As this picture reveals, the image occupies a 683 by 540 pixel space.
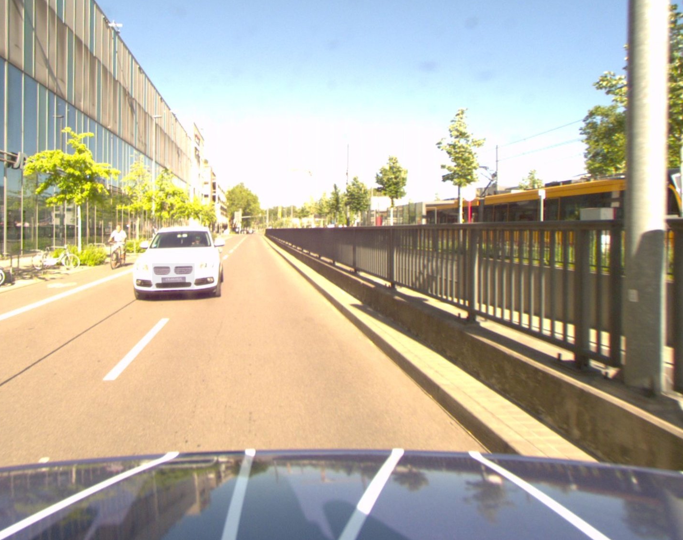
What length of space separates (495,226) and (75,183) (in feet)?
75.5

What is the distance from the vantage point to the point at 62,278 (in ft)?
44.2

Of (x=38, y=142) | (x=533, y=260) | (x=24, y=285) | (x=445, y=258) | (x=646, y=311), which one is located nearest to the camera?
(x=646, y=311)

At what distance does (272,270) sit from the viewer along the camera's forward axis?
16730 millimetres

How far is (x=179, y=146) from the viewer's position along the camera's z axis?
59.7 meters

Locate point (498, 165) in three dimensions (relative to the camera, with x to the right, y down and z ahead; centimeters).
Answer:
(1510, -1059, 4733)

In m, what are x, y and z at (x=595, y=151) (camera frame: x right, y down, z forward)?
(34.43, -17.05, 69.04)

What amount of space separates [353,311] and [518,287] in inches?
174

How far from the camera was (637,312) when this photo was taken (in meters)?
2.76

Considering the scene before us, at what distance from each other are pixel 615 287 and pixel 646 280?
0.25m

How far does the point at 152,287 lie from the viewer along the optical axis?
8424 mm

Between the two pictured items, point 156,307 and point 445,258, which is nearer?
point 445,258

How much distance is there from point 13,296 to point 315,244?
365 inches

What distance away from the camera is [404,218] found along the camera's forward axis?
3147 centimetres

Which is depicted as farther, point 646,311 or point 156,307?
point 156,307

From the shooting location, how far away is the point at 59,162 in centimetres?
1525

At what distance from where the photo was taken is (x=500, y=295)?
161 inches

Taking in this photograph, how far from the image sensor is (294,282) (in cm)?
1317

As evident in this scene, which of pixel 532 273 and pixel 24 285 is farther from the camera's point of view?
pixel 24 285

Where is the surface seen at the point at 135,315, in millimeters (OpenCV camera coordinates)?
(-4002, 913, 7958)

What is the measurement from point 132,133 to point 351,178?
20340 mm

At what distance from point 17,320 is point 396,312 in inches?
278

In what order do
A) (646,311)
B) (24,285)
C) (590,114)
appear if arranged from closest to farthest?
(646,311) < (24,285) < (590,114)
